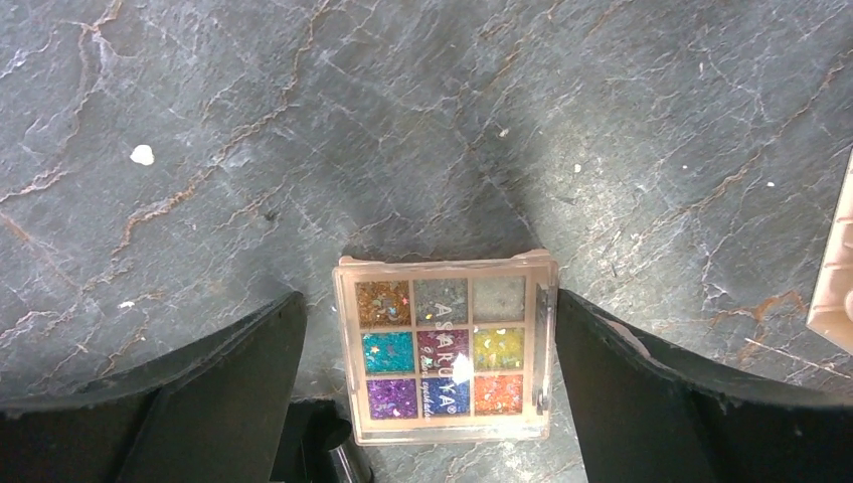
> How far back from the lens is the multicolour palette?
About 138 mm
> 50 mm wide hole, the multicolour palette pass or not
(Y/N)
N
